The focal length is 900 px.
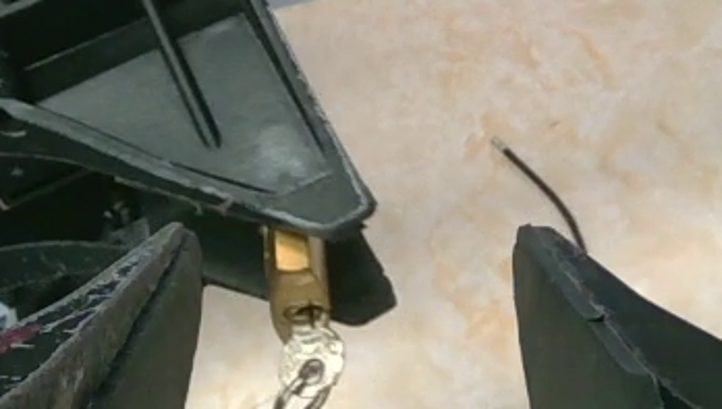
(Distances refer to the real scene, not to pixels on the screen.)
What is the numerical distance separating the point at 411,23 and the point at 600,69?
167 millimetres

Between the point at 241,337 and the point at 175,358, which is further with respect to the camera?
the point at 241,337

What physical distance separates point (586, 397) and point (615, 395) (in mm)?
13

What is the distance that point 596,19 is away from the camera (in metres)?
0.755

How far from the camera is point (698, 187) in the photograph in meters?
0.639

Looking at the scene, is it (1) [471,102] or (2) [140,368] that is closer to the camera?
(2) [140,368]

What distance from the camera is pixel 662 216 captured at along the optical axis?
2.059ft

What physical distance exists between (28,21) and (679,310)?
48.6cm

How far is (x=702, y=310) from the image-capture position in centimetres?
58.1

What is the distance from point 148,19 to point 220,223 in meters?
0.055

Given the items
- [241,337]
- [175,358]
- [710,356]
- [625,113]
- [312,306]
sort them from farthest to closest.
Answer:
[625,113] → [241,337] → [312,306] → [175,358] → [710,356]

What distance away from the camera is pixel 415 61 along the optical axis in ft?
2.433

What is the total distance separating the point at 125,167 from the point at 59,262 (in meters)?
0.069

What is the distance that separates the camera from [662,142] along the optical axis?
66.7 centimetres

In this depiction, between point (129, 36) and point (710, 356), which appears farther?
point (129, 36)

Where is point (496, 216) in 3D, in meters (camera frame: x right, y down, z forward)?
(0.097, 0.008, 0.641)

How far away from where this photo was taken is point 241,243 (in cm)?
22.5

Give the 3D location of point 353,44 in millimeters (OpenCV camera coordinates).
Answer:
(-6, -139, 768)

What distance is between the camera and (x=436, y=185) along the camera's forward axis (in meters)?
0.661

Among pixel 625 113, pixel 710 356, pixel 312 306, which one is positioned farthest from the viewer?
pixel 625 113

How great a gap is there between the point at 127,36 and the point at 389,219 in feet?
1.463

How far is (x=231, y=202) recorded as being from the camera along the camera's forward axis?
0.603 feet

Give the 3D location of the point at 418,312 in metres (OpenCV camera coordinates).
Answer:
(0.038, 0.070, 0.601)
